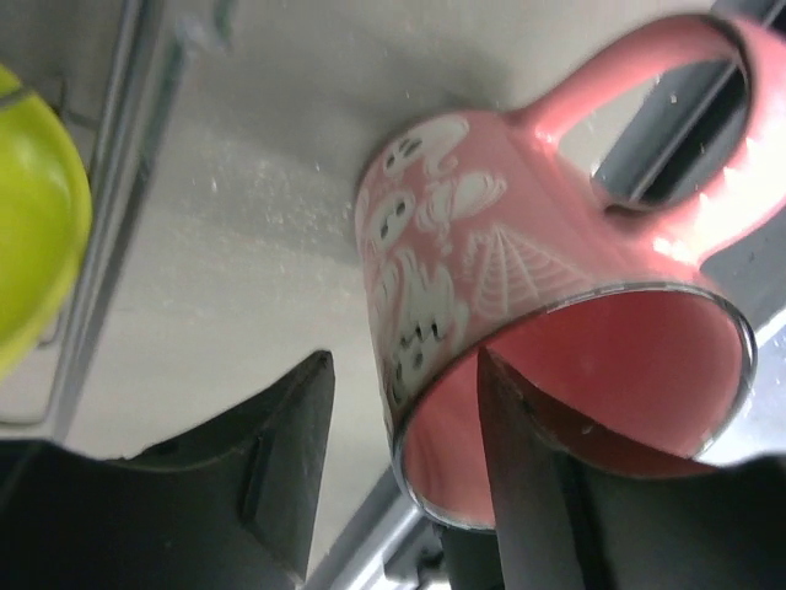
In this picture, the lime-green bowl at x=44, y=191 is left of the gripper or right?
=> left
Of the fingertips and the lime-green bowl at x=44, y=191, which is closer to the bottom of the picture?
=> the fingertips
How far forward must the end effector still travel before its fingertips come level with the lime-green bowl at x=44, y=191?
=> approximately 0.014 m
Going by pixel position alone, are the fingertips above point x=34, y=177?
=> no
